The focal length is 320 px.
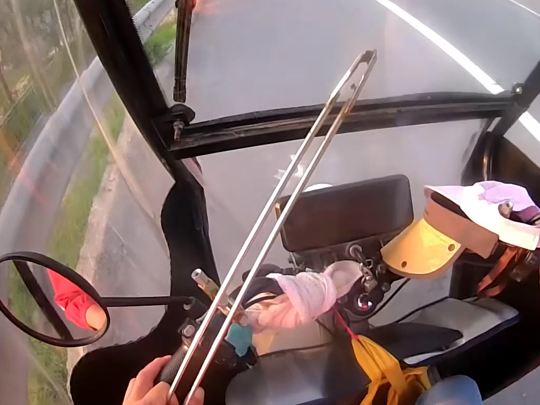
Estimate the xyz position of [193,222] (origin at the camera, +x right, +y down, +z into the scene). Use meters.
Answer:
(-0.151, 0.040, 0.613)

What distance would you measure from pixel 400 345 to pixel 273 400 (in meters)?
0.228

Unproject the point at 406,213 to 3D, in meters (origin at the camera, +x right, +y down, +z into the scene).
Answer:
(0.228, 0.020, 0.502)

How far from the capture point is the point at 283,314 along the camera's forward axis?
43.5 cm

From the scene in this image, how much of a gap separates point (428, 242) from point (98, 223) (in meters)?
1.992

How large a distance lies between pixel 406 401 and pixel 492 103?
0.697m

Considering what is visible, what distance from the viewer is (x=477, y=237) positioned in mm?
378

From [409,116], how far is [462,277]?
62.8 cm

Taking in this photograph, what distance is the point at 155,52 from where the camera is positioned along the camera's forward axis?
3.094 meters

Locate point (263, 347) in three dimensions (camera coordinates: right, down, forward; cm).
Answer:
(-4.3, 51.3, 105.5)

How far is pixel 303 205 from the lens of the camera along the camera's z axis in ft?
1.663

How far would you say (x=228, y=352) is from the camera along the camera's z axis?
352 mm

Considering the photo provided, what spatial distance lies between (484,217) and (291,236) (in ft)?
0.992

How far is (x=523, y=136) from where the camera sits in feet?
6.034

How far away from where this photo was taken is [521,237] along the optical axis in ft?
1.082

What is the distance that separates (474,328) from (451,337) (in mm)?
44

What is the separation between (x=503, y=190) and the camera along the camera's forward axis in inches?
17.28

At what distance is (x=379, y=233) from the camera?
0.516m
